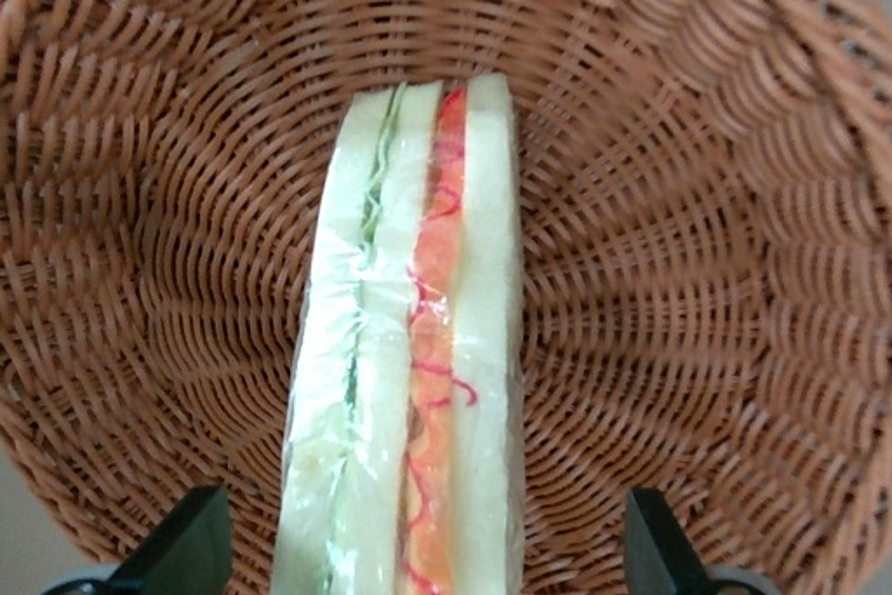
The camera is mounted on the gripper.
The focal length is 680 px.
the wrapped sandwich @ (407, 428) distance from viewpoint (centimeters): 15
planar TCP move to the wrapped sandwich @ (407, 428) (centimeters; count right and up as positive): [0, 2]
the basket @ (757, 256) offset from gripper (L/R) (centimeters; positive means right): 10
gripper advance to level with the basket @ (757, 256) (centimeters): 5
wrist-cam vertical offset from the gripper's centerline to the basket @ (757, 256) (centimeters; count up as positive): 5
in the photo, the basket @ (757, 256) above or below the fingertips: above
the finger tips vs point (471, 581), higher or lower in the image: higher
